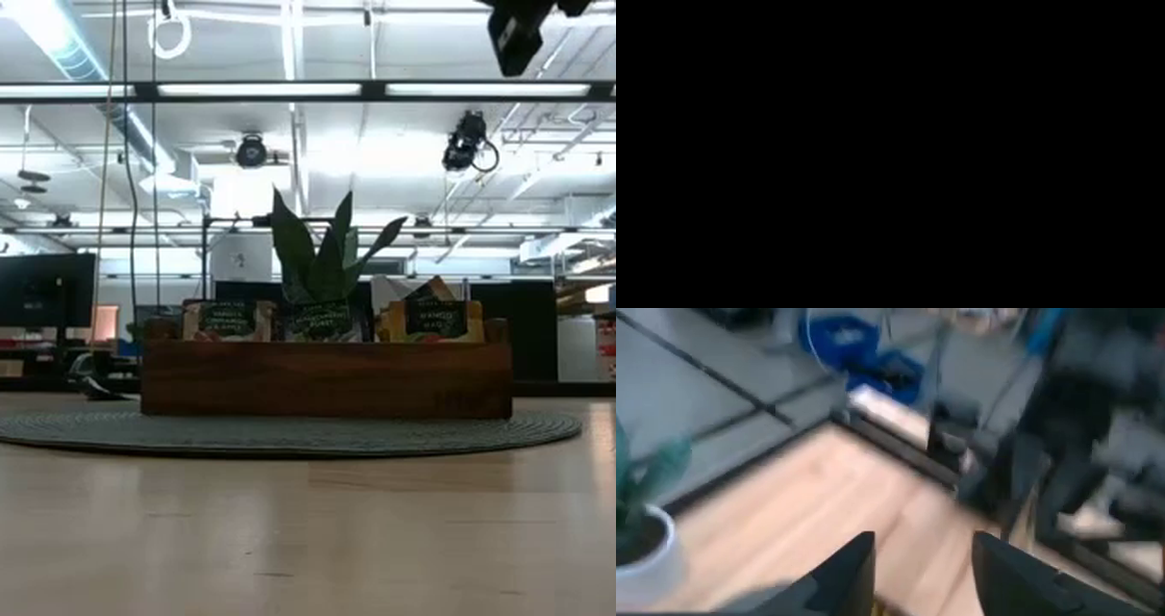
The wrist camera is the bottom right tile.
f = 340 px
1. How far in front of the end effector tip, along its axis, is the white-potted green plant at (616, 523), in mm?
187
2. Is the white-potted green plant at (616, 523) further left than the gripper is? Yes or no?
Yes
